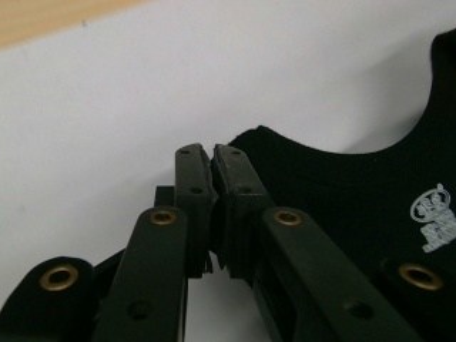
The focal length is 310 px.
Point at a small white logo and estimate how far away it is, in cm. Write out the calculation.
Location: (441, 217)
Opposite edges: (421, 196), (451, 240)
Span in pixels = sqrt((451 - 421)^2 + (240 - 196)^2) = 53 px
Real span ≈ 2.3 cm
Depth = focal length * real span / span in pixels = 310 * 2.3 / 53 = 13.5 cm
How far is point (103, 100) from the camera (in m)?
0.183
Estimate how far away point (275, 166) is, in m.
0.114
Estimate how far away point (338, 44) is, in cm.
22.1
